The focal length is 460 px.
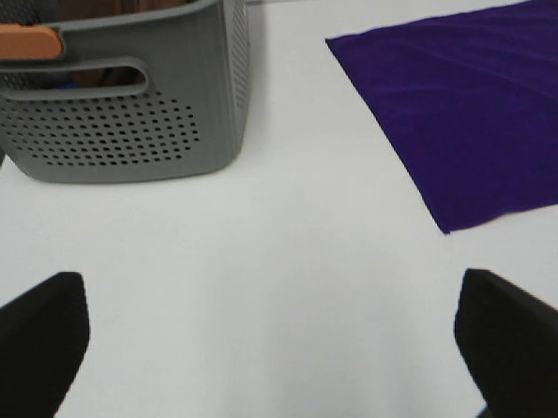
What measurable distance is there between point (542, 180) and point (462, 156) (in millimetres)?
74

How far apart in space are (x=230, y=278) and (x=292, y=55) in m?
0.33

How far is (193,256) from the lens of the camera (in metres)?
0.42

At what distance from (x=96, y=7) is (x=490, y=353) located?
20.26 inches

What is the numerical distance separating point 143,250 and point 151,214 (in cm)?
4.1

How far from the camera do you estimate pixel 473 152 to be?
0.47 m

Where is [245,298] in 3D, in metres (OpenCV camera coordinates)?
(-0.028, 0.075, 0.394)

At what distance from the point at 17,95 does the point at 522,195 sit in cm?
44.8

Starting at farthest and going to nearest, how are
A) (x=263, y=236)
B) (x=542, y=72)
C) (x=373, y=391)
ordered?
1. (x=542, y=72)
2. (x=263, y=236)
3. (x=373, y=391)

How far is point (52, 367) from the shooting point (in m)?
0.10

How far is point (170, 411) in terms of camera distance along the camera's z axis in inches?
13.61

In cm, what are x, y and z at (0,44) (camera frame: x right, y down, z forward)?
(-19.4, -11.4, 31.6)

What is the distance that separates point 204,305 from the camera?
392mm

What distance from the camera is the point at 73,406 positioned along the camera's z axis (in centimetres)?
35.2

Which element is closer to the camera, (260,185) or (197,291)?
(197,291)

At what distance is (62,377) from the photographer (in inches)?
4.29

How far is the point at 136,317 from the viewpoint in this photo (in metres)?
0.39

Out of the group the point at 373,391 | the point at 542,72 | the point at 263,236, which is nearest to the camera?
the point at 373,391

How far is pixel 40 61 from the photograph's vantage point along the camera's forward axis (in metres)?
0.33

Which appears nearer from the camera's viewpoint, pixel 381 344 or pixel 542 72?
pixel 381 344

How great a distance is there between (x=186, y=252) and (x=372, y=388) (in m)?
0.19

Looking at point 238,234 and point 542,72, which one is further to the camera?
point 542,72

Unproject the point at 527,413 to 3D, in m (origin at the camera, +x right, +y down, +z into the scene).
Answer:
(0.050, 0.041, 0.097)
